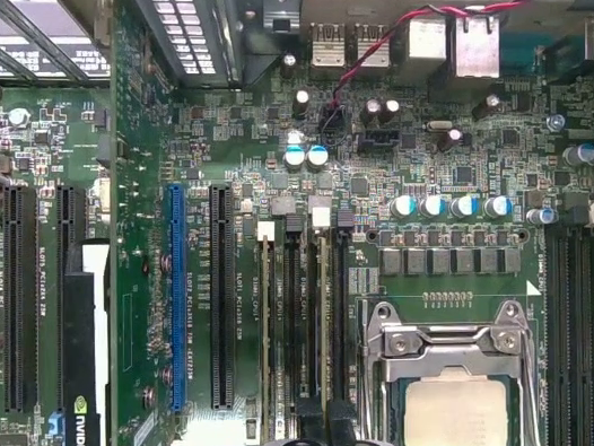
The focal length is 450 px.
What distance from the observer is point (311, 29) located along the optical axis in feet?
0.578

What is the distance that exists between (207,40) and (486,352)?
0.163m

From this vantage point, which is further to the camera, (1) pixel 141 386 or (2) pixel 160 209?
(2) pixel 160 209

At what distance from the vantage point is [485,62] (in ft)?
0.550

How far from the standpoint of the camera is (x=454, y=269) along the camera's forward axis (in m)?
0.188

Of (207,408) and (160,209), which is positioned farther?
(207,408)

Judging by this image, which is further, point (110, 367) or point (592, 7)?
point (592, 7)

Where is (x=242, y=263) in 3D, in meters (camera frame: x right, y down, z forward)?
(-0.023, 0.017, 0.186)

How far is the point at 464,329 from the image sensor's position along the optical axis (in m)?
0.185

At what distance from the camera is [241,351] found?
0.184 metres

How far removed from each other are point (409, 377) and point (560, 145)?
0.399ft

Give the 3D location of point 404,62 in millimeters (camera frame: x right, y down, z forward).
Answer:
(41, -61, 174)

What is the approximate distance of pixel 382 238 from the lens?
19.0 centimetres

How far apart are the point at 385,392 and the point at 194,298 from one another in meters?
0.088

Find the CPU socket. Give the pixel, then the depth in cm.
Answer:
(448, 402), 18.0 cm

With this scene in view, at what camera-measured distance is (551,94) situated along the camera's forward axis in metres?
0.200

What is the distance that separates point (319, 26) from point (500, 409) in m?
0.171

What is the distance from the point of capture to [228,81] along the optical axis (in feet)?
0.612
